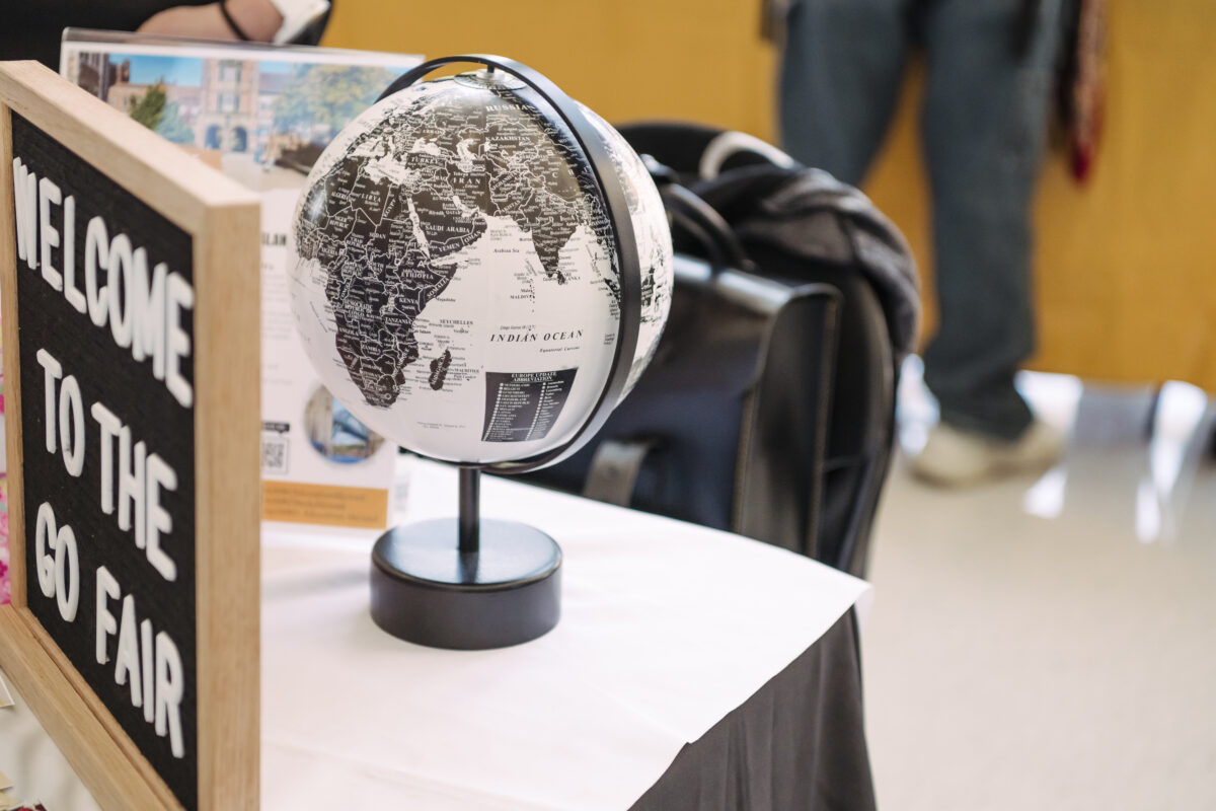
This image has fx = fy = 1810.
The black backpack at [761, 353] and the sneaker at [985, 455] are 1.48 metres apart.
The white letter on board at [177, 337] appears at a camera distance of 0.76 metres.
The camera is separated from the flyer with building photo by 1.07 metres.
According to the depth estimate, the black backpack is 1.33 metres from the camera.
